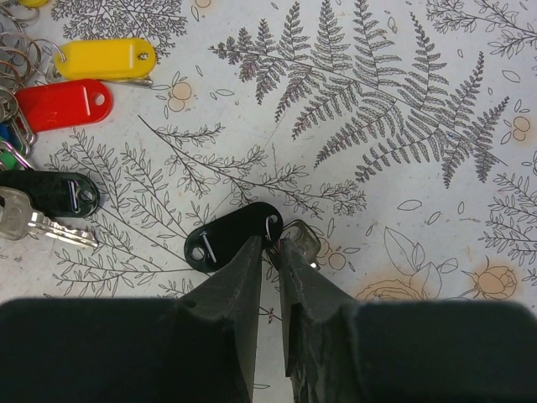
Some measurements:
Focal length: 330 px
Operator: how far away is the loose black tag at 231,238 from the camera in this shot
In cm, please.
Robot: 15.1 cm
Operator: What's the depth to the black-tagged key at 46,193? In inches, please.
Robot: 5.9 in
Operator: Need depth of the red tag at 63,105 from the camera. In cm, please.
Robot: 15.9 cm
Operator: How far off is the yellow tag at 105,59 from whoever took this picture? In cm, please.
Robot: 16.3 cm
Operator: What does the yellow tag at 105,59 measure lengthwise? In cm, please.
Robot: 5.0 cm
